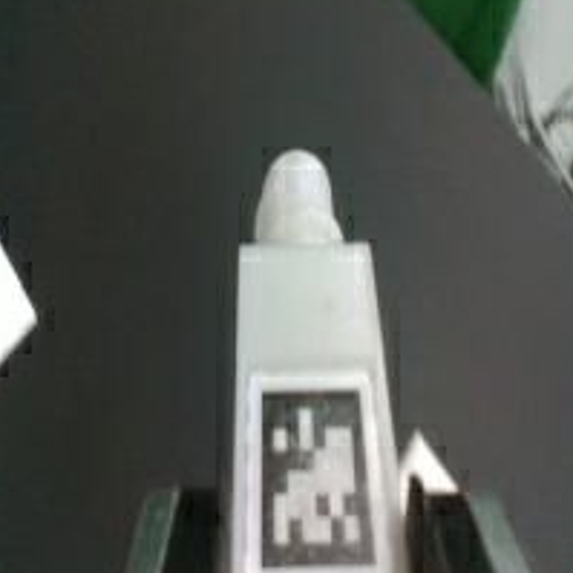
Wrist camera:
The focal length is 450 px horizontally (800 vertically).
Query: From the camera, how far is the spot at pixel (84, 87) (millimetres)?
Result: 243mm.
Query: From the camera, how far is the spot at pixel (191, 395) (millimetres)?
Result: 198mm.
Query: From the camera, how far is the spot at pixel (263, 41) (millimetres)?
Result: 272mm.
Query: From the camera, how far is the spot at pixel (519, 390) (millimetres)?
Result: 220mm.
